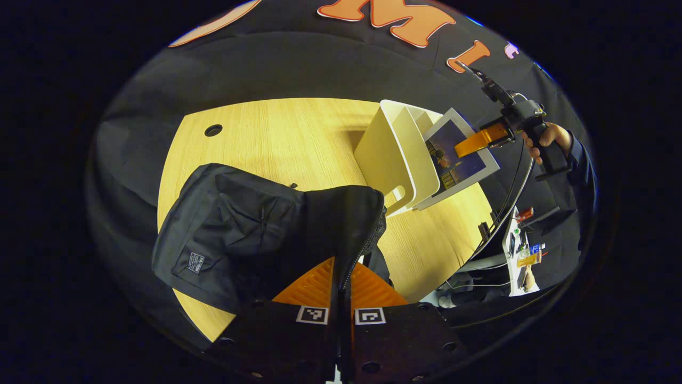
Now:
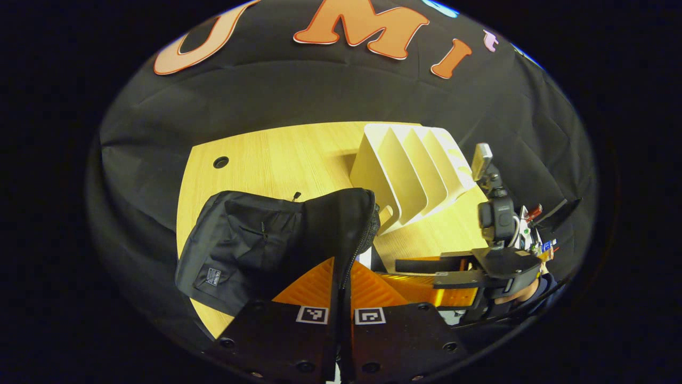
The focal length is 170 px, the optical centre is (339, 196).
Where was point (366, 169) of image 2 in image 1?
[376, 146]
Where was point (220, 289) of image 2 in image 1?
[203, 277]
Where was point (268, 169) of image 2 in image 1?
[266, 139]
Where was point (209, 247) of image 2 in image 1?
[192, 227]
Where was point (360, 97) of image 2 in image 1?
[372, 76]
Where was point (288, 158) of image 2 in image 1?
[289, 129]
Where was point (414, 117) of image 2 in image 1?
[421, 103]
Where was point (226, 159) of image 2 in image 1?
[219, 127]
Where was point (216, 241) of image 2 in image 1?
[201, 221]
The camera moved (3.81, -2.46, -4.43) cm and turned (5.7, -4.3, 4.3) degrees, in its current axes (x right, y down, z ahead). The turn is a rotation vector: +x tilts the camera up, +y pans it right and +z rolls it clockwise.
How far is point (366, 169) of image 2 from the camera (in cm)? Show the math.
In image 1: (376, 146)
Lens distortion: too large to triangulate
Depth by eye ≈ 39.8 cm
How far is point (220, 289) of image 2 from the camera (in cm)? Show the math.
In image 1: (203, 277)
Lens distortion: too large to triangulate
Depth by eye ≈ 21.7 cm
